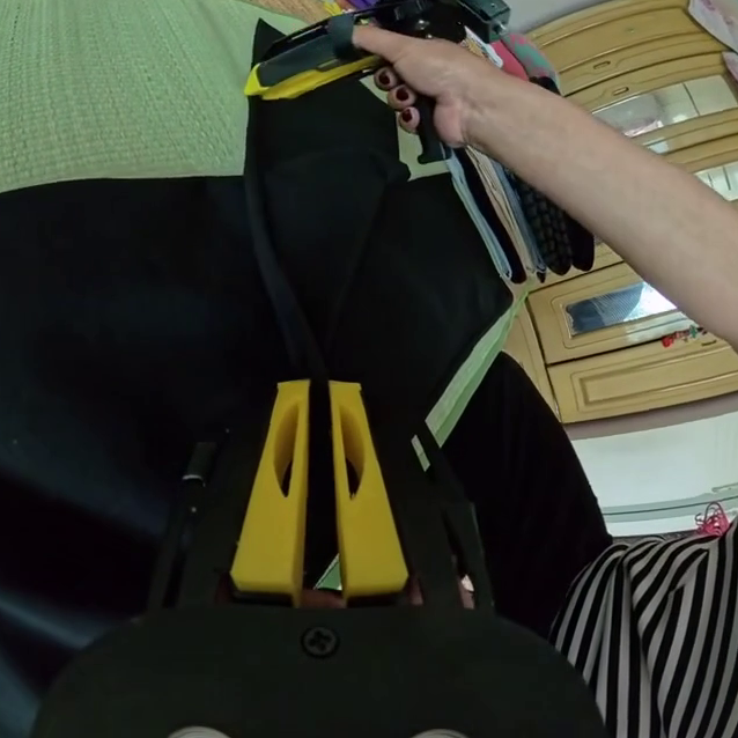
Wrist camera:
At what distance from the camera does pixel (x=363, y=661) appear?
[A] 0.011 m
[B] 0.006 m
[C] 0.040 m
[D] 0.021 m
C
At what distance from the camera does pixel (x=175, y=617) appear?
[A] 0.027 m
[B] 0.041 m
B
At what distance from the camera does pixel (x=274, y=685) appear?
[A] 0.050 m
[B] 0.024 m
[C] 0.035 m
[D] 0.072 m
C
